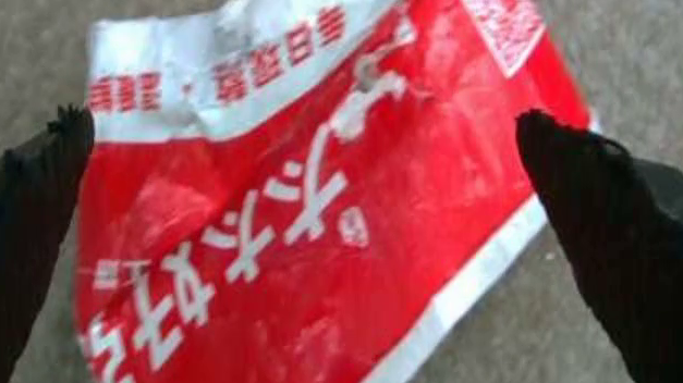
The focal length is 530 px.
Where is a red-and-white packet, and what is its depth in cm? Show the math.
Pixel: (308, 195)
Edges: (75, 314), (562, 64)
Span in pixels = sqrt((562 - 75)^2 + (314 - 64)^2) = 547 px
Physical span ≈ 15.0 cm
Distance = focal length * physical span / span in pixels = 530 * 15.0 / 547 = 14.5 cm
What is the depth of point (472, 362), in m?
0.152
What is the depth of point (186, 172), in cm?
11.9
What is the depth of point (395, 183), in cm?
14.4
